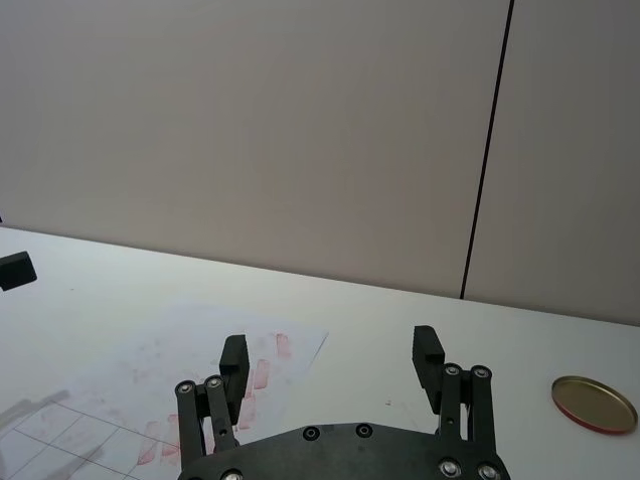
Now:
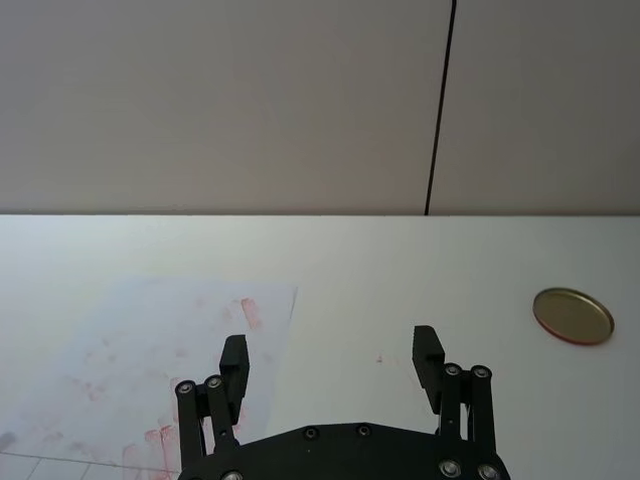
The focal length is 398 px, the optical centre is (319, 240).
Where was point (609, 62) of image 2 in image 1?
[629, 177]
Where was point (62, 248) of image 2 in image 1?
[144, 272]
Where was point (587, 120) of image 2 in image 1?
[614, 226]
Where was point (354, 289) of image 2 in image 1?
[379, 344]
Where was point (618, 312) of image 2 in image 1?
out of view
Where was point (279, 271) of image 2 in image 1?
[315, 318]
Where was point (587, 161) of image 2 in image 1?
[618, 266]
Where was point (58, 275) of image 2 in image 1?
[135, 290]
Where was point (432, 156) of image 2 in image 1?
[467, 242]
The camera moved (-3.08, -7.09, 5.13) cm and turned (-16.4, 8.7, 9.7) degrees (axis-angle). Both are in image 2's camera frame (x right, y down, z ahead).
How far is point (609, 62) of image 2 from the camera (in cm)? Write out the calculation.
Match in image 1: (629, 177)
Lens distortion: small
Without the rotation = (629, 177) rotated by (16.4, -8.7, -9.7) degrees = (544, 16)
Disparity in x = 544 - 609 = -65 px
Pixels from centre = 544 - 319 = 225 px
Depth = (focal length · move right - pixels from centre · move ahead) / disparity = (398 · (-3.08) - 225 · 5.13) / (-65) = (-1225.84 - 1154.25) / (-65) = -2380.09 / (-65) = 36.6 cm
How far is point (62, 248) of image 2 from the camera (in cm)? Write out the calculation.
Match in image 1: (144, 272)
Lens distortion: small
Without the rotation = (144, 272) rotated by (16.4, -8.7, -9.7) degrees = (63, 193)
Disparity in y = 193 - 248 = -55 px
Pixels from centre = 193 - 240 = -47 px
Depth = (focal length · move down - pixels from centre · move ahead) / disparity = (398 · (-7.09) - (-47) · 5.13) / (-55) = (-2821.82 - (-241.11)) / (-55) = -2580.71 / (-55) = 46.9 cm
